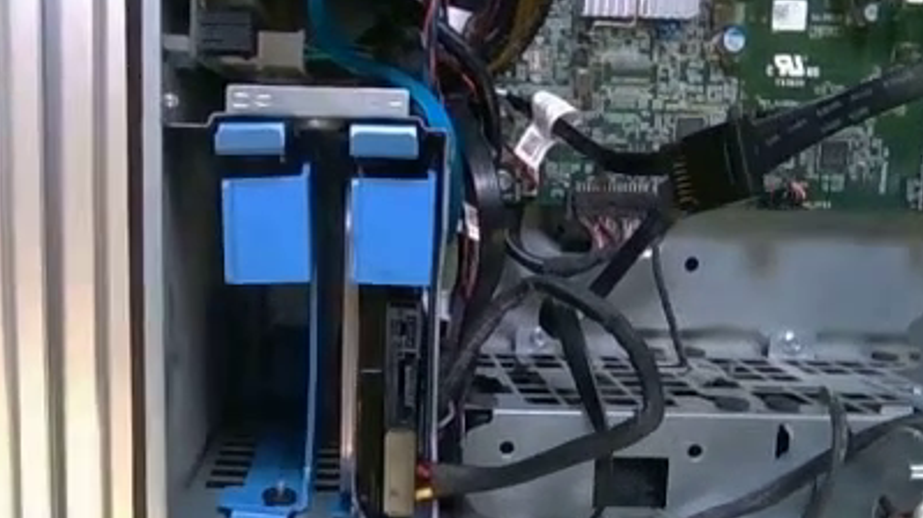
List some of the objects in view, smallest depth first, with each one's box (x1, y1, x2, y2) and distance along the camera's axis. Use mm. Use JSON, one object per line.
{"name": "black cable", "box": [449, 104, 507, 347], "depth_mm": 253}
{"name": "black cable", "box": [437, 18, 502, 150], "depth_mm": 272}
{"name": "black cable", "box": [541, 301, 613, 509], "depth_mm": 295}
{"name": "black cable", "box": [590, 208, 669, 296], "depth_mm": 344}
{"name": "black cable", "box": [507, 227, 608, 278], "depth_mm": 355}

